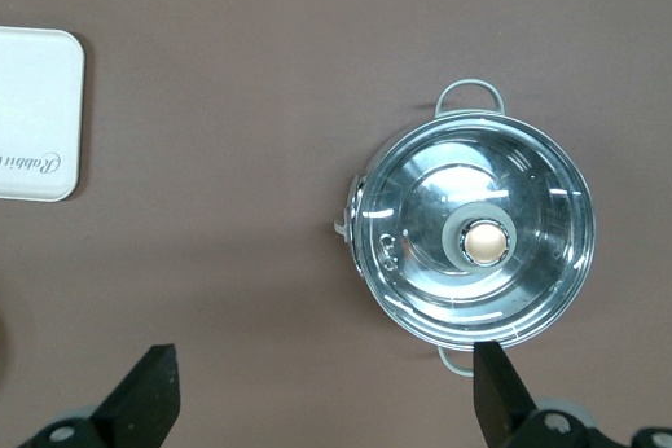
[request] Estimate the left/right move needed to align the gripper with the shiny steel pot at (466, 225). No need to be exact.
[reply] 11 cm to the right
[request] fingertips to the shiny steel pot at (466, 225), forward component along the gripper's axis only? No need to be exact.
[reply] 30 cm
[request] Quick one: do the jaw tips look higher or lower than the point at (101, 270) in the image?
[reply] lower
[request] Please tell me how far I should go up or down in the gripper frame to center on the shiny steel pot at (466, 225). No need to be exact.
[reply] 3 cm down
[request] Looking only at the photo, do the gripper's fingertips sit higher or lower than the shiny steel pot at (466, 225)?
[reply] lower
